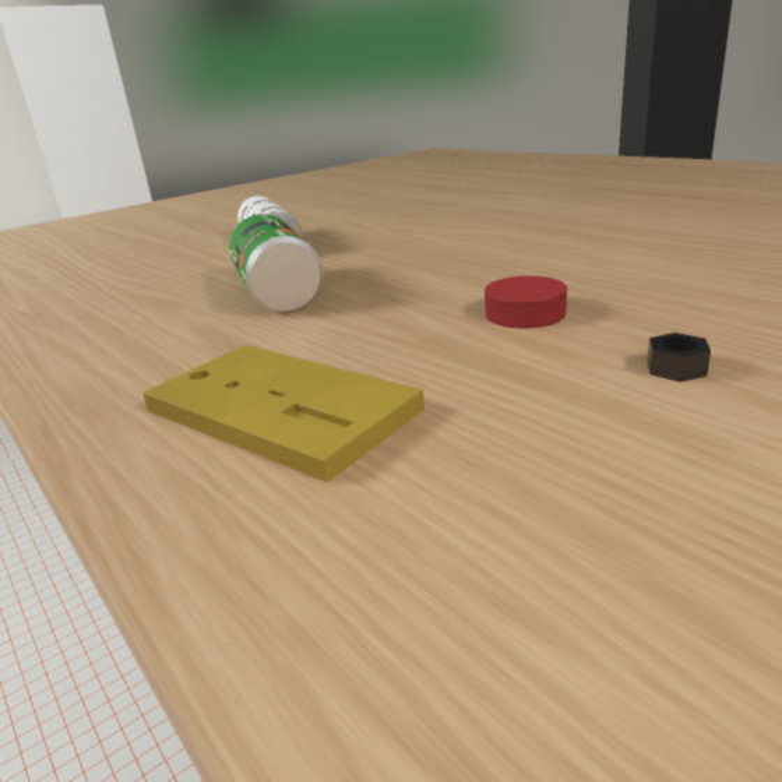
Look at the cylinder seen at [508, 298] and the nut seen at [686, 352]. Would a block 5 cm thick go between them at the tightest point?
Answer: yes
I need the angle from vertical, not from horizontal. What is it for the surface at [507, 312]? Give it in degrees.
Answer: 0
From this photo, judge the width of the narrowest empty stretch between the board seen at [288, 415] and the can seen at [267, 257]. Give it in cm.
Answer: 9
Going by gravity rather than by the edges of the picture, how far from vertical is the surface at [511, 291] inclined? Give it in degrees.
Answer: 90
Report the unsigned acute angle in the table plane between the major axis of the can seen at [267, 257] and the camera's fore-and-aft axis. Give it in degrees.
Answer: 17
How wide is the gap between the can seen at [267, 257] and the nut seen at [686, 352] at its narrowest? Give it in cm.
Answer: 27
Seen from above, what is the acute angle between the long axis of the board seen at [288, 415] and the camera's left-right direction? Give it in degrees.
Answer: 37
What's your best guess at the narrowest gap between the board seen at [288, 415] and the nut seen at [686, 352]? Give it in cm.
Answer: 14
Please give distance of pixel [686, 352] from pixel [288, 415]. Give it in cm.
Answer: 23
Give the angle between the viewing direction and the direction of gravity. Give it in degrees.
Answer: 63
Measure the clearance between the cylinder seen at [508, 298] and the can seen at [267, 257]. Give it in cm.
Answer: 14
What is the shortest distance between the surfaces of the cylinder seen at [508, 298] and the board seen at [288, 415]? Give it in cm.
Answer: 13
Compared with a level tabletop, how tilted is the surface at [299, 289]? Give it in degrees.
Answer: 90
